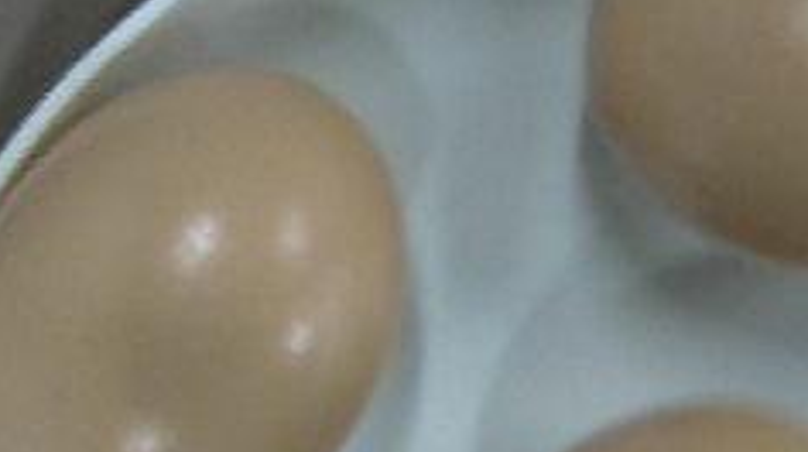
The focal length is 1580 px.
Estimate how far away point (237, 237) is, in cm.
15.4
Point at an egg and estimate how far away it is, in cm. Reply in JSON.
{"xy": [183, 289], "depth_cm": 15.3}
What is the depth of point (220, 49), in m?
0.169
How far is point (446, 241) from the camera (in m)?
0.189
